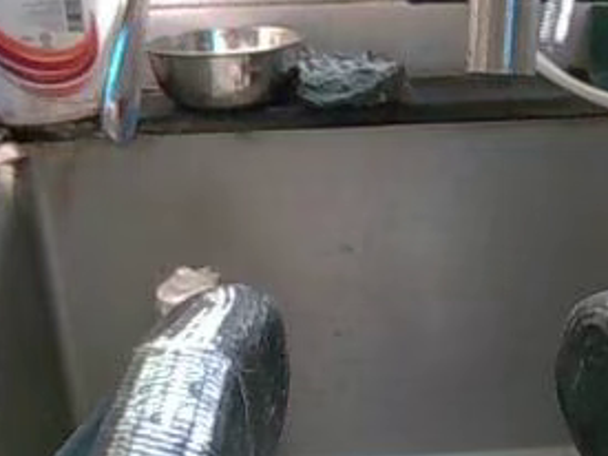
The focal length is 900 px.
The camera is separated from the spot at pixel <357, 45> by 20 inches.
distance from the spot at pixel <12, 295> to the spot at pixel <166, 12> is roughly 7 inches
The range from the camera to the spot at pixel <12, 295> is 17 inches.
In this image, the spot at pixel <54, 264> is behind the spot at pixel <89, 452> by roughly 17 inches.
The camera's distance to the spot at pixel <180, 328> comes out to 3 inches.
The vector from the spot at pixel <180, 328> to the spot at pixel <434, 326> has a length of 17 inches.
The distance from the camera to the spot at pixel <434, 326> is 20 inches.
